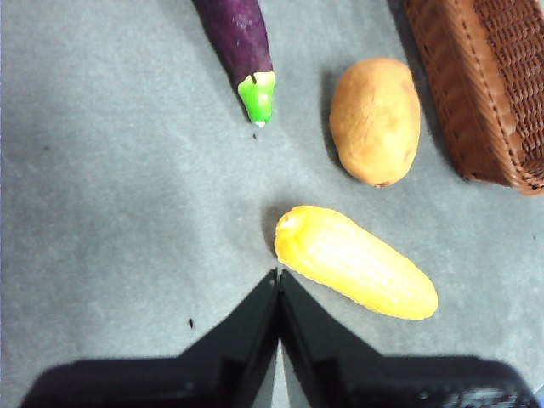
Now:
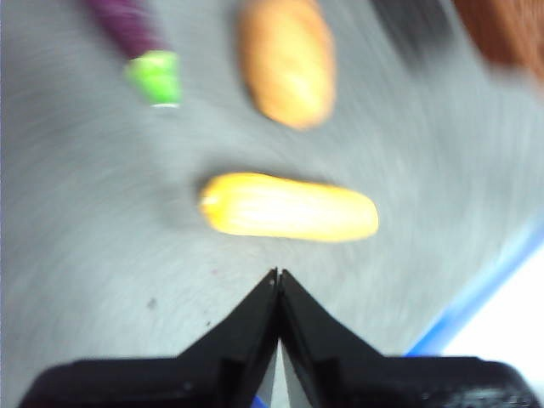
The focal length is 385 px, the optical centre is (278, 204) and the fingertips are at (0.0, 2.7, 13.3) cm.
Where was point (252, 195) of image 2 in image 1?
[334, 231]
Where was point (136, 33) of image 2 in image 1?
[252, 50]
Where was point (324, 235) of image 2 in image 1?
[379, 304]
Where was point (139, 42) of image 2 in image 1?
[253, 58]
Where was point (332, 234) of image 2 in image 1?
[388, 305]
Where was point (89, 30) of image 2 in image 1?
[201, 47]
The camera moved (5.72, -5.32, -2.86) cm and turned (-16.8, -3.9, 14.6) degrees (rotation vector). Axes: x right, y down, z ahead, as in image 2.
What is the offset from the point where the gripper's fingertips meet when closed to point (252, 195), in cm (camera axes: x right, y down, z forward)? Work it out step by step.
Same point in image 1: (334, 231)
Lens distortion: small
Without the rotation = (334, 231) rotated by (16.8, 3.9, -14.6) degrees = (353, 98)
Disparity in x = 353 − 252 = 101 px
Pixels from centre = 353 − 278 = 75 px
Depth = (focal length × move right − pixels from centre × move ahead) / disparity = (385 × 5.72 − 75 × (-2.86)) / 101 = (2202.2 − (-214.5)) / 101 = 2416.7 / 101 = 23.9 cm
Right of the camera = (x − centre x) × depth / focal length = (252 − 278) × 23.9 / 385 = -1.6 cm
Down from the camera = (y − centre y) × depth / focal length = (195 − 204) × 23.9 / 385 = -0.6 cm
From the fingertips = (right, down, depth) − fingertips = (-1.6, -0.6, 23.9) − (0.0, 2.7, 13.3) = (-1.6, -3.3, 10.6) cm
Between the fingers? no
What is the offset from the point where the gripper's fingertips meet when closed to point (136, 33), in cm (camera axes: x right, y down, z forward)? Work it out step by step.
Same point in image 1: (252, 50)
Lens distortion: small
Without the rotation = (252, 50) rotated by (16.8, 3.9, -14.6) degrees = (215, -89)
Disparity in y = -89 − 33 = -122 px
Pixels from centre = -89 − 204 = -293 px
Depth = (focal length × move down − pixels from centre × move ahead) / disparity = (385 × (-5.32) − (-293) × (-2.86)) / (-122) = (-2048.2 − 837.98) / (-122) = -2886.18 / (-122) = 23.7 cm
Right of the camera = (x − centre x) × depth / focal length = (136 − 278) × 23.7 / 385 = -8.7 cm
Down from the camera = (y − centre y) × depth / focal length = (33 − 204) × 23.7 / 385 = -10.5 cm
From the fingertips = (right, down, depth) − fingertips = (-8.7, -10.5, 23.7) − (0.0, 2.7, 13.3) = (-8.7, -13.2, 10.4) cm
Between the fingers? no
